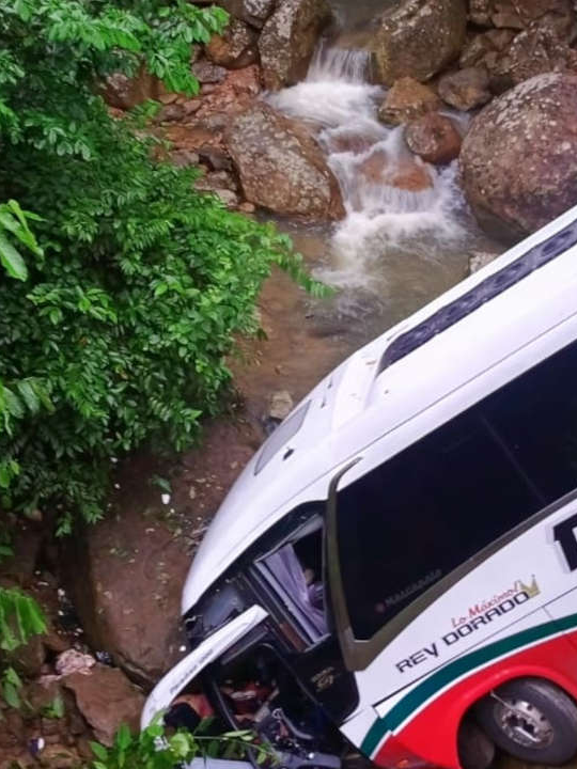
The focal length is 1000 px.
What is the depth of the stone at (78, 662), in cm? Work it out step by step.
Edges: (54, 666), (96, 661)
Actual size ≈ 25.6 cm
Size in the image = sqrt((96 - 54)^2 + (666 - 661)^2) = 42 px
Depth = focal length * actual size / size in the image = 1000 * 25.6 / 42 = 609.5 cm
